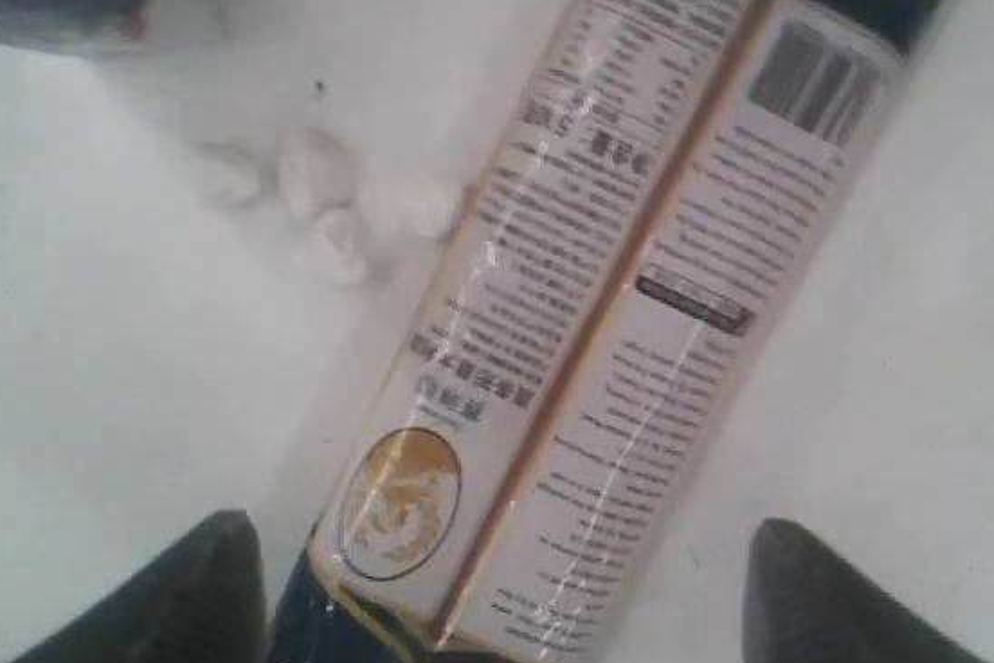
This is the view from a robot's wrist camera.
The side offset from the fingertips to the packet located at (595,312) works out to 26 mm right.
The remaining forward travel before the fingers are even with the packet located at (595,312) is 122 mm.
